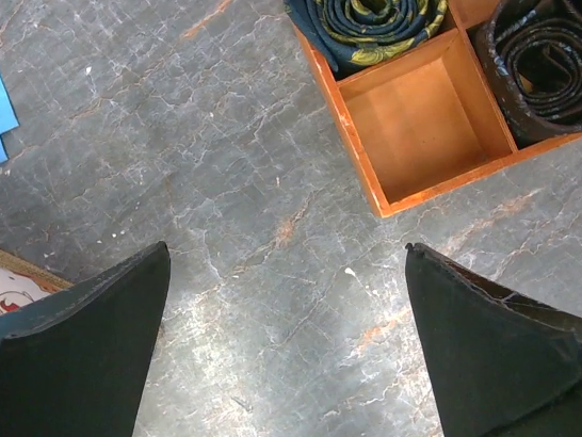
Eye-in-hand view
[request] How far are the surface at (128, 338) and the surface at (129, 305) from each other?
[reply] 9 millimetres
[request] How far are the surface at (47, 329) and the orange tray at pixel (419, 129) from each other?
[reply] 273 millimetres
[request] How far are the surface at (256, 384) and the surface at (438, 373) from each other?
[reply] 228 millimetres
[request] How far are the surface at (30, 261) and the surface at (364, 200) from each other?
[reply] 270 millimetres
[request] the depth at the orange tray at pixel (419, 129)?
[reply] 297 millimetres
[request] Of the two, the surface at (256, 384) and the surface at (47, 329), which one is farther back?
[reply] the surface at (256, 384)
